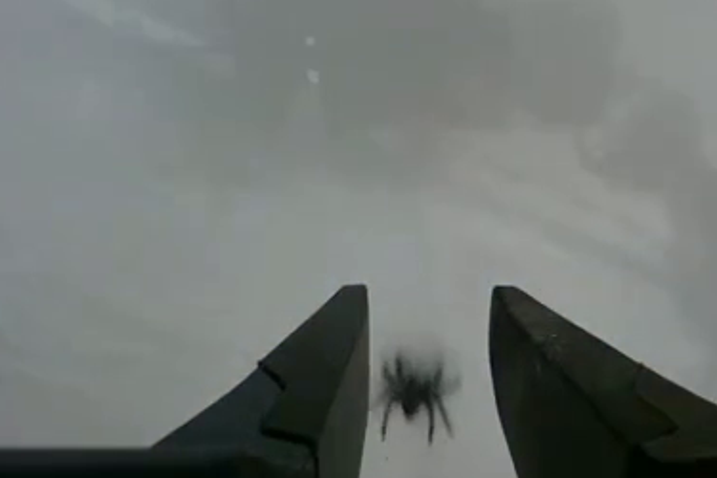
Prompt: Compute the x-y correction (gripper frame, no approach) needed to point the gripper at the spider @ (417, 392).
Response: left by 0.001 m and down by 0.067 m

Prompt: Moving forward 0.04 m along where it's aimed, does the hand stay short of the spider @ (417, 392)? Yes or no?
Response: yes

